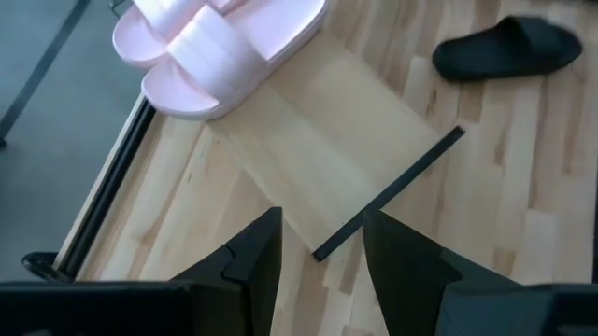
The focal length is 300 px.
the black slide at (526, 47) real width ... 9.8 cm
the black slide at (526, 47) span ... 23.1 cm
